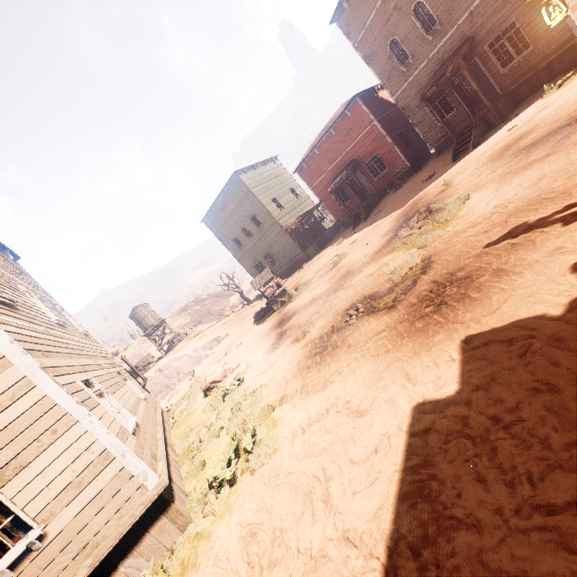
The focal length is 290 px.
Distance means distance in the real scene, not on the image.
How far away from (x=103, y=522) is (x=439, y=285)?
7128mm

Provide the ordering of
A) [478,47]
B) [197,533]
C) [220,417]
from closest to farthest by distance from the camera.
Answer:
1. [197,533]
2. [220,417]
3. [478,47]

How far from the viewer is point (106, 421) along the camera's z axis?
17.5 feet

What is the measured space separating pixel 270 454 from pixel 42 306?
9811mm

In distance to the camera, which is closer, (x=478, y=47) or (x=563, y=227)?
(x=563, y=227)

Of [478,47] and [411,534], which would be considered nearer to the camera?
[411,534]

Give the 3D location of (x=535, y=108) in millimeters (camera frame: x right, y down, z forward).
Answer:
(9976, -7277, 11672)

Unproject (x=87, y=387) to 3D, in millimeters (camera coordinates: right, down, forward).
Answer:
(-4515, 2212, 6465)

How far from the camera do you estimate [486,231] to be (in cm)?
617

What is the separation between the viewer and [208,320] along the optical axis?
43219 millimetres

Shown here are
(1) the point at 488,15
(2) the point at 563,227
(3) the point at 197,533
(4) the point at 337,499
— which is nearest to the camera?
(4) the point at 337,499

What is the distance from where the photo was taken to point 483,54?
14.1m

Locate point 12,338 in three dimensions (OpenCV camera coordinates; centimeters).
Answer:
(-458, 83, 479)

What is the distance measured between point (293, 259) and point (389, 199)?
491 inches

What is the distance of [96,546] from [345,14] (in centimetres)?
2504

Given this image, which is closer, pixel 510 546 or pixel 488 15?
pixel 510 546

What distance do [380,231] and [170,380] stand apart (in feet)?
57.9

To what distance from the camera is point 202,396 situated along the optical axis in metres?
13.1

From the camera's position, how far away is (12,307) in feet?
21.3

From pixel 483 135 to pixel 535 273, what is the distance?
13929 mm

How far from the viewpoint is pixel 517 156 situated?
28.5 feet

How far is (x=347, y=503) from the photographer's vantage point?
324cm

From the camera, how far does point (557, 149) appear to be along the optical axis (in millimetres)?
6996
